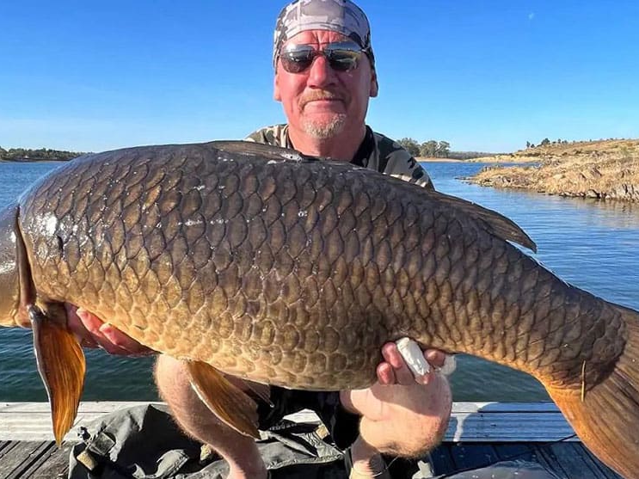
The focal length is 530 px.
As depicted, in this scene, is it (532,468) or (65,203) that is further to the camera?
(532,468)

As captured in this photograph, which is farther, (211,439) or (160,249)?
(211,439)

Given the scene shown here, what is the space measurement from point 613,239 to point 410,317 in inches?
630

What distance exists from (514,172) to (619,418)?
157ft

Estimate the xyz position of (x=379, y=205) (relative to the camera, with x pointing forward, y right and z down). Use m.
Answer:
(1.96, 0.22, -0.13)

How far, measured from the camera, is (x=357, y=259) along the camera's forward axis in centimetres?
188

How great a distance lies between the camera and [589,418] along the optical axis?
2.00 metres

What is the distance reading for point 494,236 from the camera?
2.03 m

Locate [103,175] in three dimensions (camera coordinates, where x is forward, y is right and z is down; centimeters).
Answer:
(204, -82, -24)

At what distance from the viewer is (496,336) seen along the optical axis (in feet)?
6.34

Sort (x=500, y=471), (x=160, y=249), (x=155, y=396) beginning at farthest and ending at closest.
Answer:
(x=155, y=396) → (x=500, y=471) → (x=160, y=249)

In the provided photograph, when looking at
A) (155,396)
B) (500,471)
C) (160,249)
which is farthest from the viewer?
(155,396)

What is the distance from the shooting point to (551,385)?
2.04 m

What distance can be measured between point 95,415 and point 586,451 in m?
3.11

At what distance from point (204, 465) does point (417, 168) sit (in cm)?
219

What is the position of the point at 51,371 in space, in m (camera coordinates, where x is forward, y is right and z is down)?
(2.10, -1.04, 0.52)

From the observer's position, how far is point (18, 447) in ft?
10.7

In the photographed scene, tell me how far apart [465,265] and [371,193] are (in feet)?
1.42

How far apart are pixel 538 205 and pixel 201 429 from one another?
2560 centimetres

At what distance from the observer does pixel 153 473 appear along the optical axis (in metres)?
3.03

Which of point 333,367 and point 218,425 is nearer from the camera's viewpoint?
point 333,367

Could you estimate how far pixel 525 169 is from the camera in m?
50.8

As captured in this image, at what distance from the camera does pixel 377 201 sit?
197 cm
